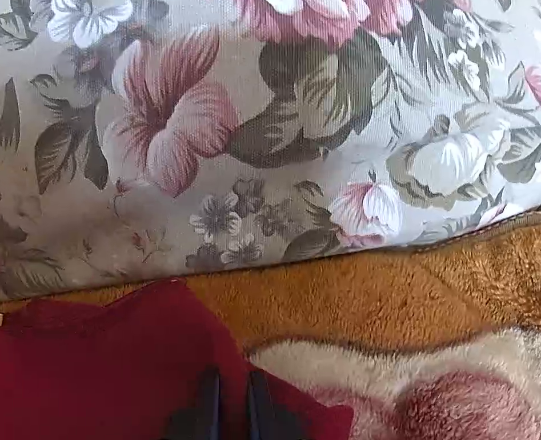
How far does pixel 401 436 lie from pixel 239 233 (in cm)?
11.3

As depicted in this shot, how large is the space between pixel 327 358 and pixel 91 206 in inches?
4.94

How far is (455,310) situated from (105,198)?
172mm

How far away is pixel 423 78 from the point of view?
0.443ft

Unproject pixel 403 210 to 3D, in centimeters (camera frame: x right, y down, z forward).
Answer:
(6.5, -0.7, 16.6)

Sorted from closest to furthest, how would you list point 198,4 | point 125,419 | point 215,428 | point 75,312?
1. point 215,428
2. point 125,419
3. point 198,4
4. point 75,312

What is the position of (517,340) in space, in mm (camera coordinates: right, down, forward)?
(124, 50, 135)

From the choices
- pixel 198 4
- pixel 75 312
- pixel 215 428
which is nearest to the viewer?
pixel 215 428

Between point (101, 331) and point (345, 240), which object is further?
point (345, 240)

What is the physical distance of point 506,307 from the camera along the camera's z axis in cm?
14.9

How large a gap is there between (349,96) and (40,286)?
188 millimetres

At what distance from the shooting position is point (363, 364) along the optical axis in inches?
5.26

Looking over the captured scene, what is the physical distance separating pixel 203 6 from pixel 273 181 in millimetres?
82

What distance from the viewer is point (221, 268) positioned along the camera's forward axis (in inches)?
6.87

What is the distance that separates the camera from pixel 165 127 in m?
0.137

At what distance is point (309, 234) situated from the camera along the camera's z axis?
0.552 feet

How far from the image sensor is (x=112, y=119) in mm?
133

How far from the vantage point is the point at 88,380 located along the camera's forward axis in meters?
0.108

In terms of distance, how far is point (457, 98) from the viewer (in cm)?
13.8

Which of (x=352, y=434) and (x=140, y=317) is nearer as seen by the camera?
(x=352, y=434)

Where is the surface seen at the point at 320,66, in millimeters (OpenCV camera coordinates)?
(21, -63, 133)

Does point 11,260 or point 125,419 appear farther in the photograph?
point 11,260

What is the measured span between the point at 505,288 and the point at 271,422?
147 millimetres
